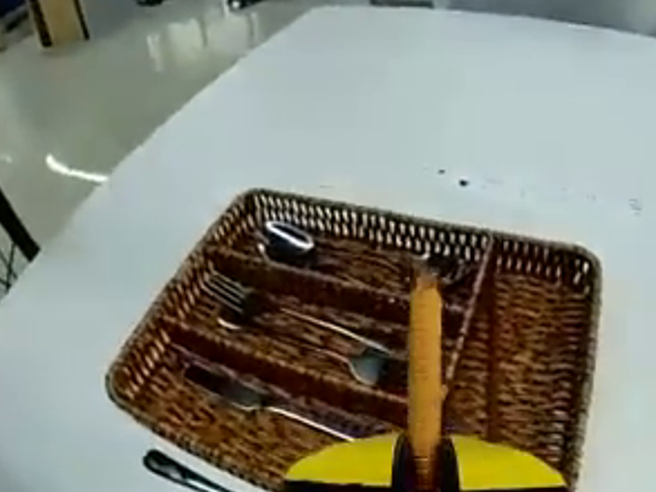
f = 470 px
<question>how far past point (x=419, y=439) is point (x=57, y=209), depth-wise</question>
<answer>208.8 cm</answer>
<question>What distance separates the thin orange-handled utensil at (x=426, y=376) from the camera?</question>
<answer>11.8 cm</answer>
<question>Compare the depth of point (x=110, y=146) and point (x=139, y=235); which is closer to the camera?</question>
<answer>point (x=139, y=235)</answer>
<question>need distance the thin orange-handled utensil at (x=426, y=376) to point (x=341, y=211)</question>
<answer>33.5 cm</answer>
<question>Compute the depth of point (x=341, y=211) in camera coordinates.</question>
<answer>44.6 cm</answer>
<question>For this image, determine the depth of point (x=88, y=251).</question>
<answer>54.4 cm</answer>
<question>Judging from the image, how far is point (x=142, y=139) from point (x=139, y=235)?</question>
<answer>220.5 cm</answer>
